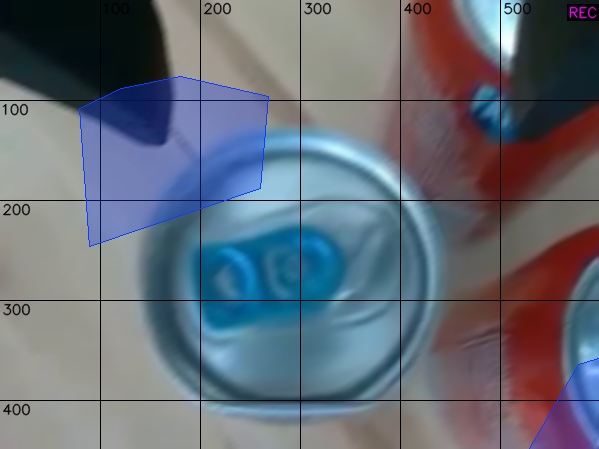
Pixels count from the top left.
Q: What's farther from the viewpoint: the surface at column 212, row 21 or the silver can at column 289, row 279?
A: surface at column 212, row 21
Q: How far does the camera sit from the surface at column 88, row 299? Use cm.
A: 25.3
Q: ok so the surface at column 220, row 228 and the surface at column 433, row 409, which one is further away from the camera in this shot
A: surface at column 433, row 409
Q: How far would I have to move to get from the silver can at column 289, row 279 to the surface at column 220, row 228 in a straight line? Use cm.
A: 1.5
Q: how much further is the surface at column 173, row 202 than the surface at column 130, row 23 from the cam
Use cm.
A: 2.7
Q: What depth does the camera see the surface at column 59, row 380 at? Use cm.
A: 24.7
